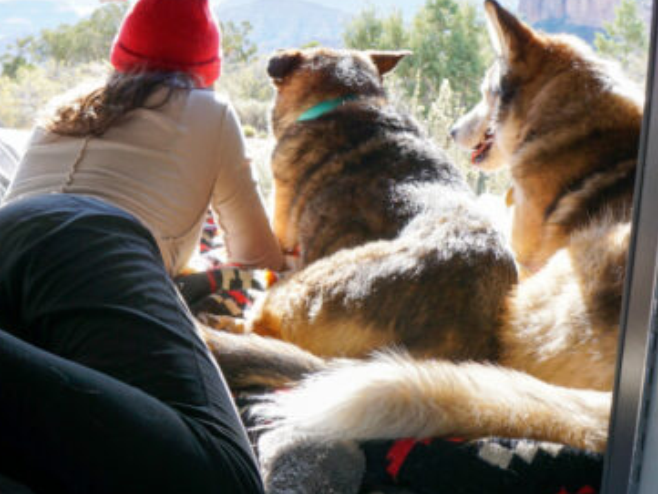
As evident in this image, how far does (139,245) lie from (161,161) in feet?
2.24

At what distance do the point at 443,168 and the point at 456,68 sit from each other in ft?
2.39

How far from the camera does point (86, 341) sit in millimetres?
1117

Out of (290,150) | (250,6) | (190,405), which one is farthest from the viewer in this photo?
(250,6)

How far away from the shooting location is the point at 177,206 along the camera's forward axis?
1.98 metres

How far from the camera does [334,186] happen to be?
205 cm

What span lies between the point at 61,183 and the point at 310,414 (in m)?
0.89

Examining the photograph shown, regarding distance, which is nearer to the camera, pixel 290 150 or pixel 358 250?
pixel 358 250

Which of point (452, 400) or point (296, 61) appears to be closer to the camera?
point (452, 400)

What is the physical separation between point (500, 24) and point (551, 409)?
101 cm

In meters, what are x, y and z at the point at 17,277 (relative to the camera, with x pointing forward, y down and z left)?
(1.22, 0.04, 0.41)

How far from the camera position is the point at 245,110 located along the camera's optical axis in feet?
9.11

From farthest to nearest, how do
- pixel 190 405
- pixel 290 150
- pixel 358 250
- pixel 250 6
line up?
pixel 250 6, pixel 290 150, pixel 358 250, pixel 190 405

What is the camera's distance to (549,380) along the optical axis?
4.93 ft

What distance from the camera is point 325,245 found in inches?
79.7

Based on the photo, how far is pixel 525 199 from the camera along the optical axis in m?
1.97

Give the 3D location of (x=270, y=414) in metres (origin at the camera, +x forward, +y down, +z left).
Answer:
(1.27, 0.22, 0.08)

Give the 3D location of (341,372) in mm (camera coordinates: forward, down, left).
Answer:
(1229, 161, -15)

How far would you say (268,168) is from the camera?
240 centimetres

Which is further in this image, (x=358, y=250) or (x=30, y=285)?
(x=358, y=250)

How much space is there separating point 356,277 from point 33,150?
734 millimetres

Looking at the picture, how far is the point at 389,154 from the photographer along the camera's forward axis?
6.71ft

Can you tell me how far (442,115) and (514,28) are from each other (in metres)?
0.70
